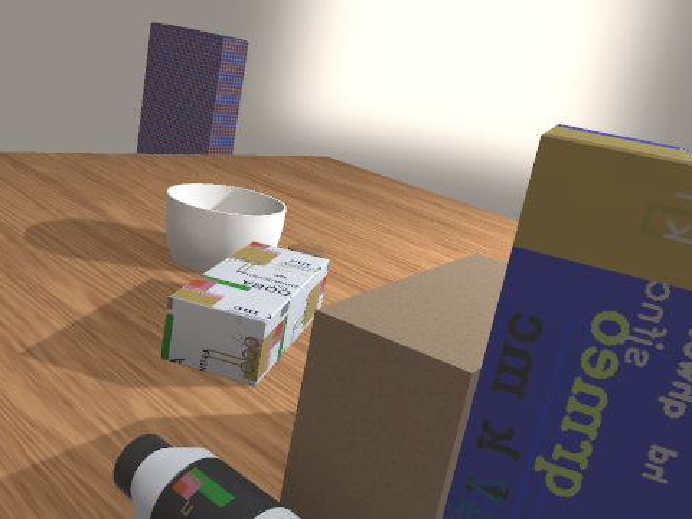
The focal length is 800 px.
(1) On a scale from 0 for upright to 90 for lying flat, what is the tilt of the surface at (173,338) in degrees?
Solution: 0
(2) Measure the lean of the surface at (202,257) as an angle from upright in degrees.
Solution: 17
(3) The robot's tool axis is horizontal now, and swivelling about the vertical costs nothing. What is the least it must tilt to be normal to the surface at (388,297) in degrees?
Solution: 90
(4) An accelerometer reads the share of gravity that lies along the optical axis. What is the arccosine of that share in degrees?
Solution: 74
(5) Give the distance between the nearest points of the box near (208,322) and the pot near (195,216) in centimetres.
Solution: 2.6
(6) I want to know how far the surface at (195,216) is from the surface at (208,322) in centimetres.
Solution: 19.9
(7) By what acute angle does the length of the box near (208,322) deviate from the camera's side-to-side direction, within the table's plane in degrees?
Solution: 77
